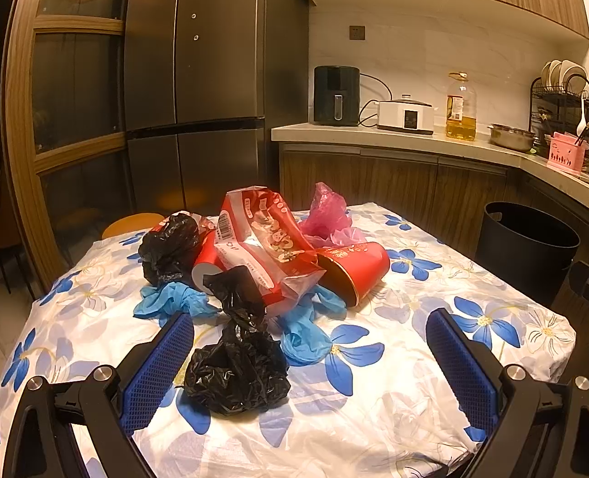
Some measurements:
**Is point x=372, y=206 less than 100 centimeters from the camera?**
yes

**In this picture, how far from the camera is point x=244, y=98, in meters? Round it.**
approx. 0.89 meters

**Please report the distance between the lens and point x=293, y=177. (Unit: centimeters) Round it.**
approx. 111 centimeters

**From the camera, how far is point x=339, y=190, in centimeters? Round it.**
approx. 107 centimeters

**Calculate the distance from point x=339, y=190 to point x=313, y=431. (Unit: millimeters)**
approx. 964 millimeters

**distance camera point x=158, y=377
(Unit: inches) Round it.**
approx. 3 inches

